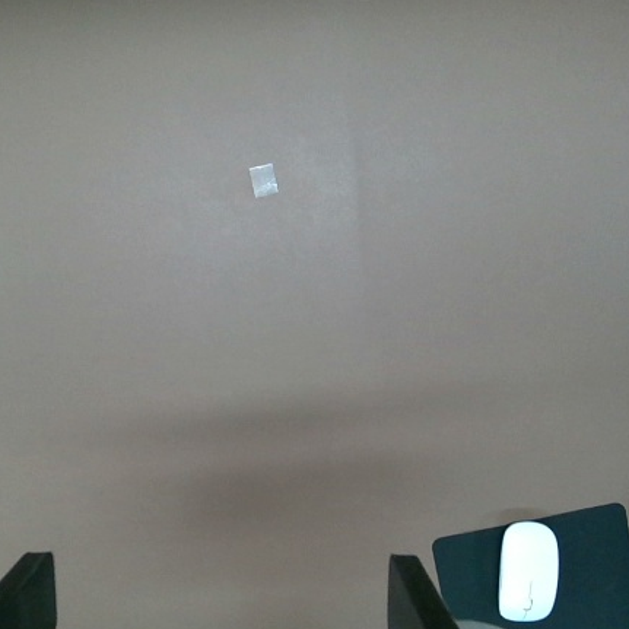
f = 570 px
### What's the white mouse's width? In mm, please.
Around 60 millimeters

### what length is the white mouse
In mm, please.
Around 104 millimeters

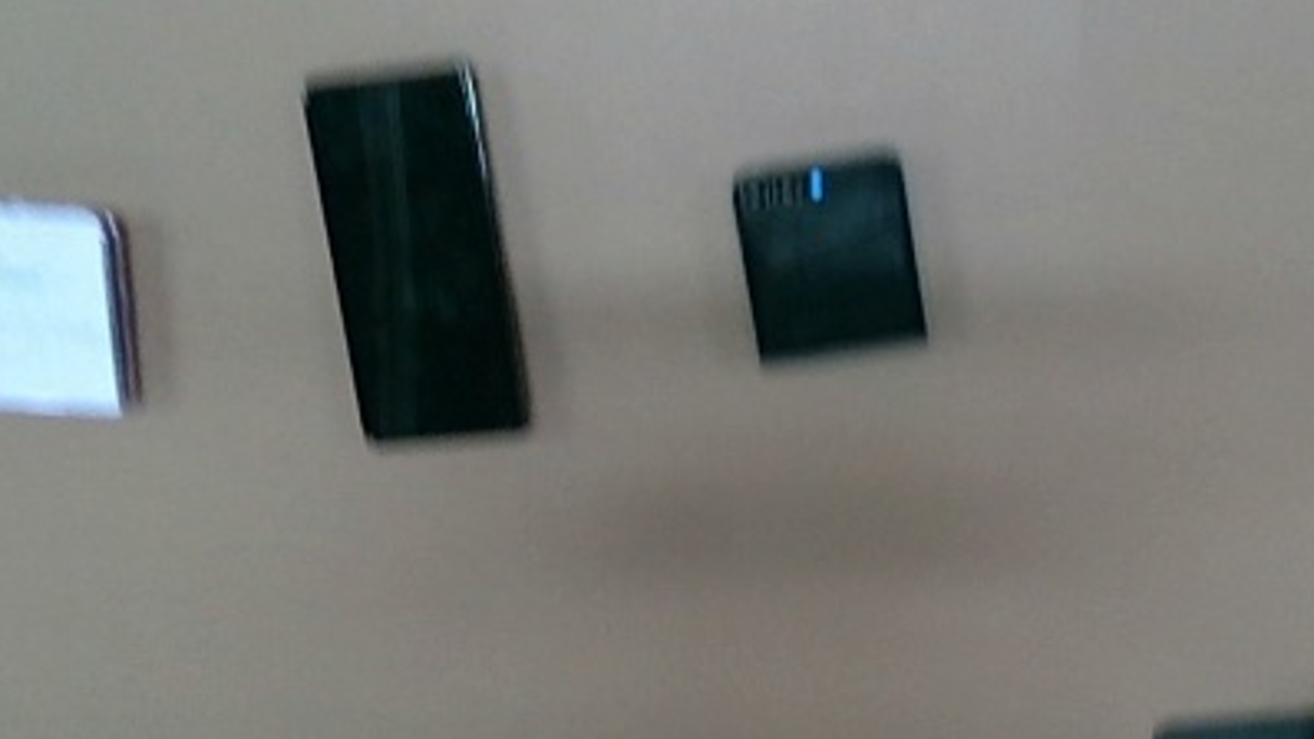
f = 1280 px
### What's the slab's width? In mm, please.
Around 74 millimeters

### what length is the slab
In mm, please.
Around 155 millimeters

